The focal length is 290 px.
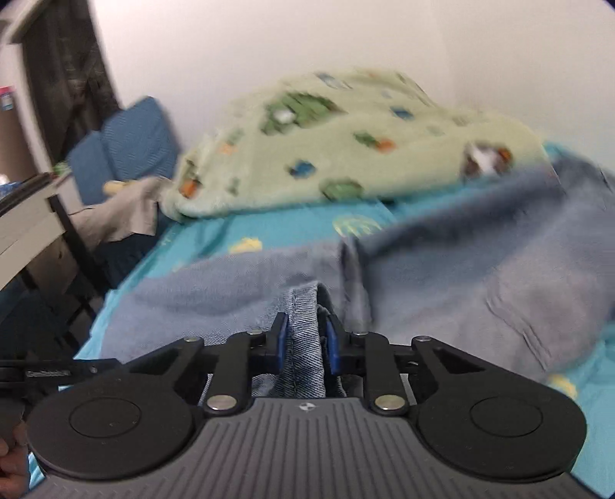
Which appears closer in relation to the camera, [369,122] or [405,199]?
[405,199]

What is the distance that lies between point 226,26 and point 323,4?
400mm

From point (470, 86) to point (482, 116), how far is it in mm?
500

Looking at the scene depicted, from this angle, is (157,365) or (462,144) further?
(462,144)

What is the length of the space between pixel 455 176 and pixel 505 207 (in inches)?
7.77

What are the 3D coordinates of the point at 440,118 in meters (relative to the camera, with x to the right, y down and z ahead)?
(0.297, -0.301, 0.552)

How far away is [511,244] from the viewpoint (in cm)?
22.5

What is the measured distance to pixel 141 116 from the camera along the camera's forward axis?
1000 millimetres

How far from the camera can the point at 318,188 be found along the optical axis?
0.505 m

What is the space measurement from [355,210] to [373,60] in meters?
0.840

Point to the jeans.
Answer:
(304, 326)

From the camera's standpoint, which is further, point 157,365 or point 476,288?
point 476,288

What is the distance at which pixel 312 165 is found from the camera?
531 millimetres

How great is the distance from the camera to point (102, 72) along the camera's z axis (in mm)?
1003

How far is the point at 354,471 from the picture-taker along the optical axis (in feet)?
0.123

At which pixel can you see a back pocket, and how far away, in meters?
(534, 319), 0.135 meters

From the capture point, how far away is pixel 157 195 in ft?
2.962

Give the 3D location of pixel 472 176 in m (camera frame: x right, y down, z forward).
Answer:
(0.262, -0.120, 0.395)

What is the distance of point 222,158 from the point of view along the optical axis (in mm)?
631
